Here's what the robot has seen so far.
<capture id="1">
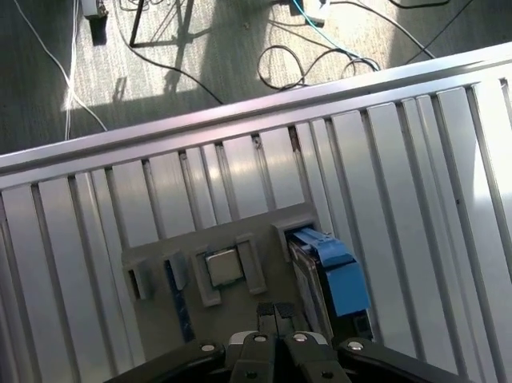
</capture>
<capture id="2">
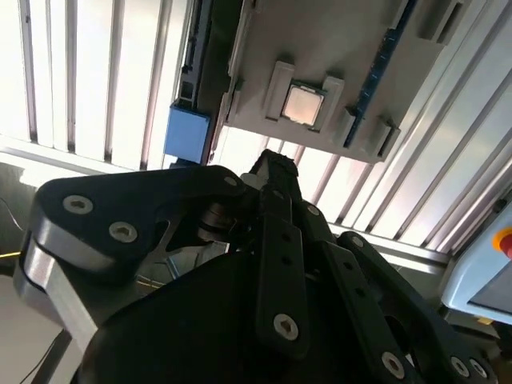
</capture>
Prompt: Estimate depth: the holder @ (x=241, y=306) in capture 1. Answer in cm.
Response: 32.3 centimetres

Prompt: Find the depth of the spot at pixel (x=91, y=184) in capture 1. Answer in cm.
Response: 33.4 centimetres

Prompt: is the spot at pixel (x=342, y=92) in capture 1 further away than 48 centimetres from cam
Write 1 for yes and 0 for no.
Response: 0

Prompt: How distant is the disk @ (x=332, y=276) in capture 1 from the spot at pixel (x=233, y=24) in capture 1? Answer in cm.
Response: 124.1 centimetres

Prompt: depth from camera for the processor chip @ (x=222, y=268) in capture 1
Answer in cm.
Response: 31.6 centimetres

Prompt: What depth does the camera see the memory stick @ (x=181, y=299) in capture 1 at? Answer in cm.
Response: 31.6 centimetres

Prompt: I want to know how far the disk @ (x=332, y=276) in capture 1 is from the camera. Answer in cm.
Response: 17.6 centimetres

